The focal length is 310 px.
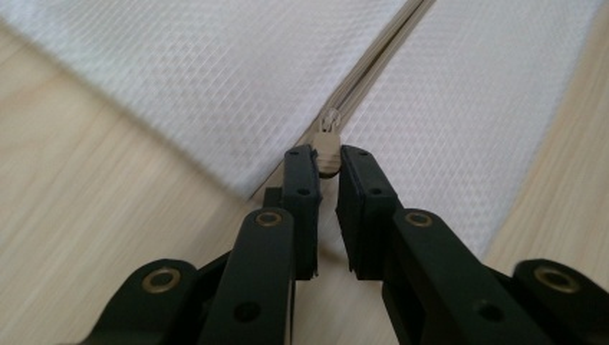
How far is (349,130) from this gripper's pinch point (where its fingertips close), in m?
0.03

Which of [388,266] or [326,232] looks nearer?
[388,266]

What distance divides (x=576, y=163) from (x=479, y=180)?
54mm

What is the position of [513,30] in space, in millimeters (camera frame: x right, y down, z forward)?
(109, -74, 161)

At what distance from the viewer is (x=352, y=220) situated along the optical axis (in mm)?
82

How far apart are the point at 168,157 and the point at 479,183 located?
0.13 m

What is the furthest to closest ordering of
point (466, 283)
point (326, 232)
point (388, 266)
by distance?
1. point (326, 232)
2. point (388, 266)
3. point (466, 283)

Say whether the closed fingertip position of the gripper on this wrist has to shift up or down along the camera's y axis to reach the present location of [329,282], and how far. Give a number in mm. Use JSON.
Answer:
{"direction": "down", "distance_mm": 40}

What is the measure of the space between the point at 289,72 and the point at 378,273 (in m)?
0.09

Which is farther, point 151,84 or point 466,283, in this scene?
point 151,84

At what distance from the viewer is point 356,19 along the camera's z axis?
14.6 centimetres

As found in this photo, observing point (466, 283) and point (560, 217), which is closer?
point (466, 283)

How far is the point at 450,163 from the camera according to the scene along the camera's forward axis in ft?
0.45

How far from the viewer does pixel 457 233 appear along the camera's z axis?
130mm

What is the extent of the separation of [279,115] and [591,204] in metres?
0.15

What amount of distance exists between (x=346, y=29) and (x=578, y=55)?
127 mm

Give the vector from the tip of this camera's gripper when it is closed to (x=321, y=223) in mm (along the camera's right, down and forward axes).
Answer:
(-3, 18, 11)

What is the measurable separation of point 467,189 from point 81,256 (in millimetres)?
153

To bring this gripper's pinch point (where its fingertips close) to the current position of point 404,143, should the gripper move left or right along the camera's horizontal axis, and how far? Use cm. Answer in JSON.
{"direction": "right", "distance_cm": 3.4}

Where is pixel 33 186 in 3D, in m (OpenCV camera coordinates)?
(-0.096, 0.005, 0.109)

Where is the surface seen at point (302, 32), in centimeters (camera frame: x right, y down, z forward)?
(-0.1, -6.4, 14.1)

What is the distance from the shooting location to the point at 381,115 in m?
0.14

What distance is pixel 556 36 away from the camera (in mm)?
165

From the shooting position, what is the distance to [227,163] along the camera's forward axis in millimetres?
122

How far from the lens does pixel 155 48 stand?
5.04 inches

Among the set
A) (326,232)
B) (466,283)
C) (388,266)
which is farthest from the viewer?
(326,232)

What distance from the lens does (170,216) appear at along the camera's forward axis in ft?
0.38
